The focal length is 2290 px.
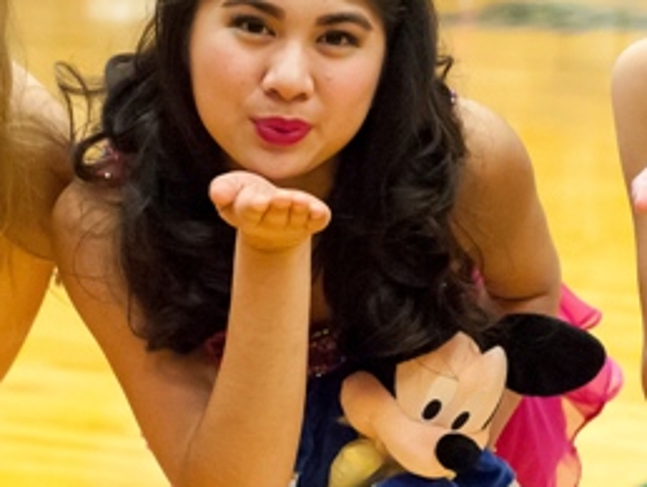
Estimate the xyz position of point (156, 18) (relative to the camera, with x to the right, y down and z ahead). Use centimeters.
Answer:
(-18, -24, 244)

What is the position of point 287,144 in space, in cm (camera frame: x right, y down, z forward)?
(-4, -10, 232)

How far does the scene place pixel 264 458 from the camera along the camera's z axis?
2272 mm

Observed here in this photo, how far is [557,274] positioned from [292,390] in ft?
1.47

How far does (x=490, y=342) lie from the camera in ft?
8.04

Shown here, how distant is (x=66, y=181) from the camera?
8.23ft

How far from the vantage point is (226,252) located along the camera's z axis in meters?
2.39

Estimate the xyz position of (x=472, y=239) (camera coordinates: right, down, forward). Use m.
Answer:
(0.16, 0.00, 2.49)

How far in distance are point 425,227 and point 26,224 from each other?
0.43 metres

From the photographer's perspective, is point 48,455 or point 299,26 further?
point 48,455

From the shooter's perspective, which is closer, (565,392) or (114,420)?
(565,392)

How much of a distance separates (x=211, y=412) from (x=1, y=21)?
49 centimetres

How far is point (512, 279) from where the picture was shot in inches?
99.8

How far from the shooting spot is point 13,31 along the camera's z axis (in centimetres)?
248

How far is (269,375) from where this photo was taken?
2262 millimetres

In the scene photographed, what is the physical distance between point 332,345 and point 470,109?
0.30m

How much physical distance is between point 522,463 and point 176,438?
0.46m

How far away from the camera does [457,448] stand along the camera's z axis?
238 centimetres

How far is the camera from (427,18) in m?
2.45

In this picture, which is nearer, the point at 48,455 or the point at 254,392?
the point at 254,392

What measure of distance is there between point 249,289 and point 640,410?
9.75 ft
